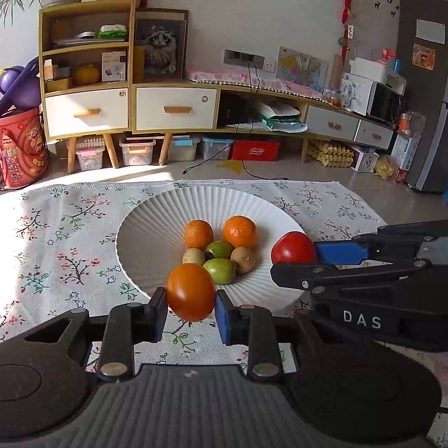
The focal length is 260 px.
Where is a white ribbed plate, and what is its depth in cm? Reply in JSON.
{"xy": [151, 247], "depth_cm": 27.9}
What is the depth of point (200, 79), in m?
1.048
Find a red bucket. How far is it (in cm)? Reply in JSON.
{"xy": [18, 138], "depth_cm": 90.4}
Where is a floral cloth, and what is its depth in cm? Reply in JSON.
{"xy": [30, 257], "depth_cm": 27.2}
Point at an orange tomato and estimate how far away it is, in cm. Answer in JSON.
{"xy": [189, 288], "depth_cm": 14.4}
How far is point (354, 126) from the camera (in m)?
1.331
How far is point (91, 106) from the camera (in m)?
0.934
